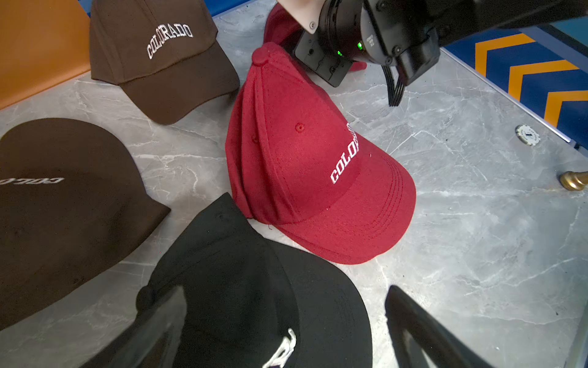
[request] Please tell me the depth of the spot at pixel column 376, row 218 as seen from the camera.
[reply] 235 mm
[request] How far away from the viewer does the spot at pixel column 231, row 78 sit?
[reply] 335 mm
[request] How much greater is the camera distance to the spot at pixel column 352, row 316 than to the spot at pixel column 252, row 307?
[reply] 72 mm
